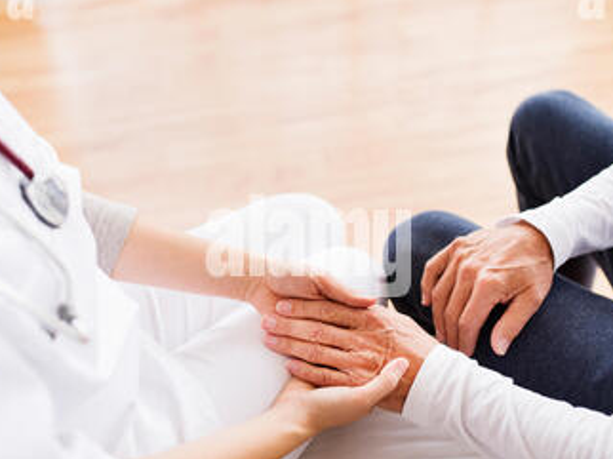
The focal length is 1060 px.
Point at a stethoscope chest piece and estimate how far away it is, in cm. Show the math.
Location: (46, 199)
Edges: (31, 179), (63, 221)
Size in pixels = √((63 − 31)² + (221 − 179)²) = 53 px
Physical size ≈ 5.0 cm
Distance from the camera = focal length × physical size ÷ size in pixels = 1060 × 5.0 ÷ 53 = 100.0 cm
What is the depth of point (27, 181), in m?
0.994
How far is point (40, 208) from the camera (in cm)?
98.4
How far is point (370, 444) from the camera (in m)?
1.181
